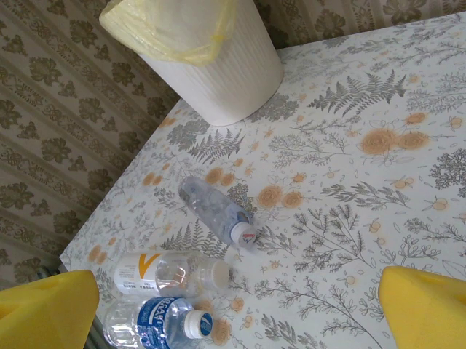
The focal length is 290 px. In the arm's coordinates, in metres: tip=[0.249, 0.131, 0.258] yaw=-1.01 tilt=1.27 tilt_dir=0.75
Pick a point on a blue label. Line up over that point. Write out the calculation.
Blue label: pixel (151, 318)
Where the gripper would land: below the picture
Error right in the picture: about -0.235 m
Error up in the picture: about 0.079 m
Picture right, in the arm's axes = (cos(yaw), sin(yaw)) = (cos(-1.01), sin(-1.01)) = (0.532, -0.847)
Picture up, in the arm's axes = (-sin(yaw), cos(yaw)) = (0.847, 0.532)
Move = error right * picture right + error up * picture up = -0.235 * (0.532, -0.847) + 0.079 * (0.847, 0.532) = (-0.058, 0.241) m
New position = tip + move = (0.249, 0.131) + (-0.058, 0.241) = (0.191, 0.372) m
Distance to move = sqrt((-0.058)^2 + 0.241^2) = 0.248 m
Already lined up (within 0.02 m)? 0.248 >= 0.02, so no
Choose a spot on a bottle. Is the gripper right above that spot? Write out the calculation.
Bottle: pixel (227, 219)
Where the gripper would land: below the picture
Error right in the picture: about -0.137 m
Error up in the picture: about 0.199 m
Picture right, in the arm's axes = (cos(yaw), sin(yaw)) = (cos(-1.01), sin(-1.01)) = (0.532, -0.847)
Picture up, in the arm's axes = (-sin(yaw), cos(yaw)) = (0.847, 0.532)
Move = error right * picture right + error up * picture up = -0.137 * (0.532, -0.847) + 0.199 * (0.847, 0.532) = (0.096, 0.222) m
New position = tip + move = (0.249, 0.131) + (0.096, 0.222) = (0.345, 0.353) m
Distance to move = sqrt(0.096^2 + 0.222^2) = 0.242 m
Lined up (within 0.02 m)? 0.242 >= 0.02, so no
